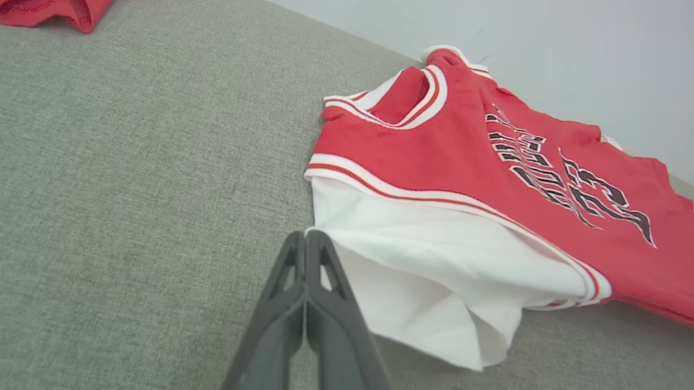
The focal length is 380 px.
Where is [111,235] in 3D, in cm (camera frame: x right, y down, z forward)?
(-9.3, 1.6, 13.7)

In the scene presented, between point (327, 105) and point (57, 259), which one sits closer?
point (57, 259)

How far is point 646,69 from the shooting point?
650mm

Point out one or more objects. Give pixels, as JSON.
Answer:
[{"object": "white sleeve", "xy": [422, 268]}]

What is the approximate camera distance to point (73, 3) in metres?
0.21

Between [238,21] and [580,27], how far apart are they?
21.38 inches

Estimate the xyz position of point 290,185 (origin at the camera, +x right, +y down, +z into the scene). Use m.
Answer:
(-0.029, -0.005, 0.187)

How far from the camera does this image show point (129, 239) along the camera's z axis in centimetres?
14.0

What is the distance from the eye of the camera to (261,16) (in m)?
0.33

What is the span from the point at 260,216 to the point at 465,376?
0.12 metres

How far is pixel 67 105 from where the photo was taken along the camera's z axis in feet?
0.54

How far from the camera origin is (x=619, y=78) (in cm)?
65.7

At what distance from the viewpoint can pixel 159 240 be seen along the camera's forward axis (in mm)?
144

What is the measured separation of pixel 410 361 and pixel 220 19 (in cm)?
27.4

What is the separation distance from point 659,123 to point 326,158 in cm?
77.0

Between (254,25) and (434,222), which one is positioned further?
(254,25)

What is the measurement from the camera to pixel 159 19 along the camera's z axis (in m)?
0.25

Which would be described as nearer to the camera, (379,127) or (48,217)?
(48,217)
